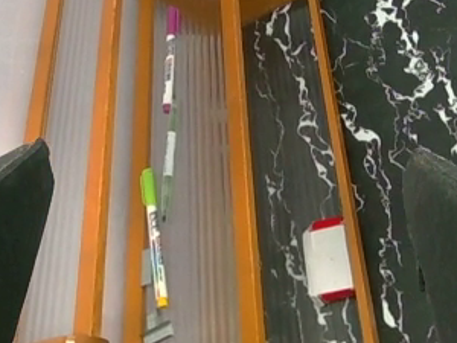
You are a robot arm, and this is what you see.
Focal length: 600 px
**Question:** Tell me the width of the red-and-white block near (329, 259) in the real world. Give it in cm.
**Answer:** 4.7 cm.

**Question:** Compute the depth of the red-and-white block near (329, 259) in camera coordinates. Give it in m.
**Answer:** 0.597 m.

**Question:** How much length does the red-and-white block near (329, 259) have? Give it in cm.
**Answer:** 7.9 cm.

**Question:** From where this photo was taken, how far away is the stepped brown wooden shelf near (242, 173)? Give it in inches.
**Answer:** 21.1 in.

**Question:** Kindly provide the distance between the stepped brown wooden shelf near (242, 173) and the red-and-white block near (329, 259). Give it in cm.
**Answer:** 14.4 cm.

